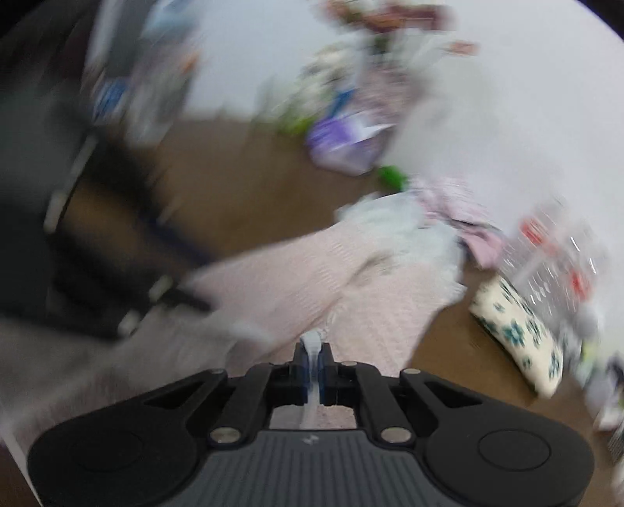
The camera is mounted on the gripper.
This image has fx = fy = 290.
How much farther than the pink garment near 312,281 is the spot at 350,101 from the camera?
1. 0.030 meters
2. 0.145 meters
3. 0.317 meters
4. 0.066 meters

3

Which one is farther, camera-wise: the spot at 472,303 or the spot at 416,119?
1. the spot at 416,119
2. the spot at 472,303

1

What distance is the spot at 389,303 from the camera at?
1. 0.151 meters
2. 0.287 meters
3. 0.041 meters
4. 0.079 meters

2

